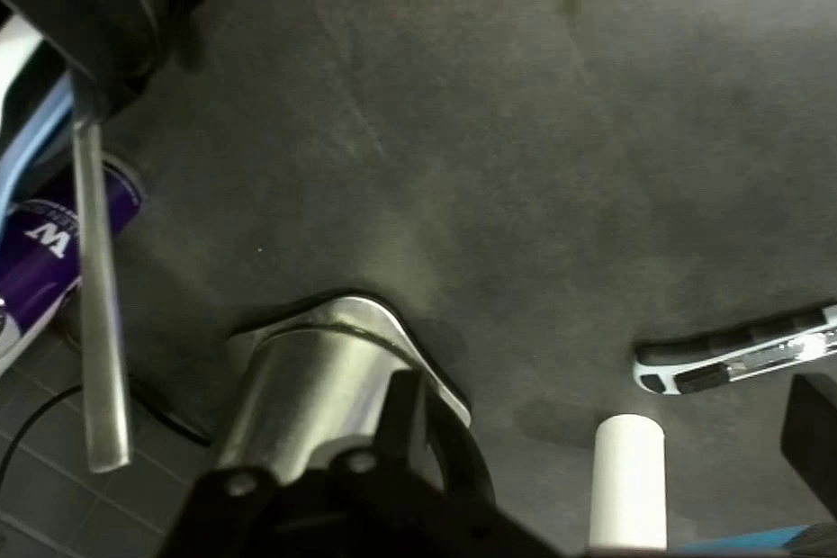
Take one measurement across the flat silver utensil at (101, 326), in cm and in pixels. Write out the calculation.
Real size ≈ 12.1 cm
Endpoints: (88, 105), (110, 470)
Size in the image = √((110 - 88)² + (470 - 105)²) = 366 px
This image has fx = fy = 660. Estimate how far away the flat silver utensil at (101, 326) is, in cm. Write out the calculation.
Distance from the camera = focal length · real size / size in the image = 660 · 12.1 / 366 = 21.8 cm
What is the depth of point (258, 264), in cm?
46.4
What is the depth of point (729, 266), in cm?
40.4
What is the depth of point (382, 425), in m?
0.129
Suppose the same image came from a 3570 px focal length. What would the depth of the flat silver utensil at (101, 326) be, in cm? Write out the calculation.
Distance from the camera = focal length · real size / size in the image = 3570 · 12.1 / 366 = 118.0 cm
